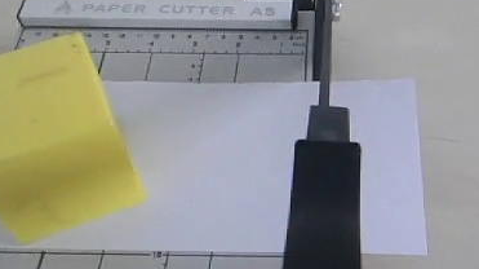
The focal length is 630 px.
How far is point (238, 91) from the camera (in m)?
0.351
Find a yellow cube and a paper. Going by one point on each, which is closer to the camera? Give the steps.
Yellow cube: at (41, 146), depth ≈ 25.7 cm
Paper: at (211, 146), depth ≈ 32.9 cm
Compare the depths: 25.7 < 32.9
Closer: yellow cube
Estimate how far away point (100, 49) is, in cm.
37.4
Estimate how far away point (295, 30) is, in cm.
37.8
